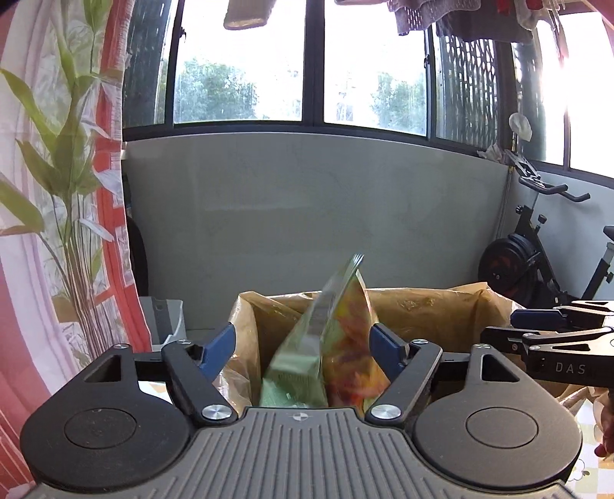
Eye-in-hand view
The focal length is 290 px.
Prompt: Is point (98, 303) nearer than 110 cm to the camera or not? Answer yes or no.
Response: yes

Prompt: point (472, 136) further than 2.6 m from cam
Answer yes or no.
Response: no

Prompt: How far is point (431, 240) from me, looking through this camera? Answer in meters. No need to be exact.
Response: 1.54 m

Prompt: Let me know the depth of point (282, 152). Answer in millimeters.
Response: 1232 mm

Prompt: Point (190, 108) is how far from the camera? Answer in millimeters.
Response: 1190 mm

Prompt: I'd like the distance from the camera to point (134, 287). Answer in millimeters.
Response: 624 mm

